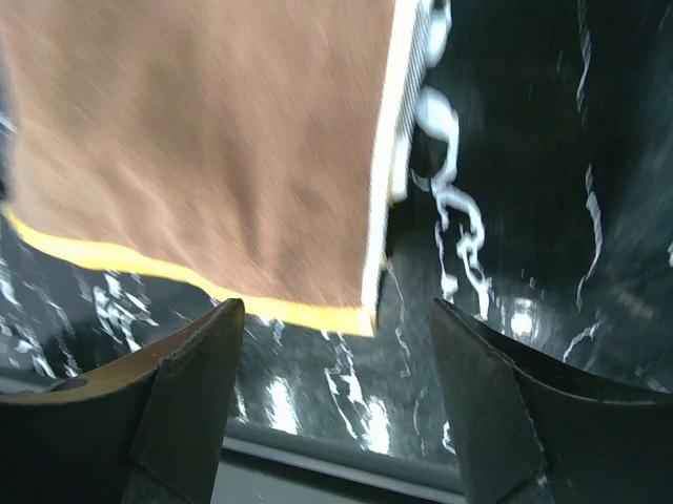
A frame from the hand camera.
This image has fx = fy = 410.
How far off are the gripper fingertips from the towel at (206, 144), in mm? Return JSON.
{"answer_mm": 111}
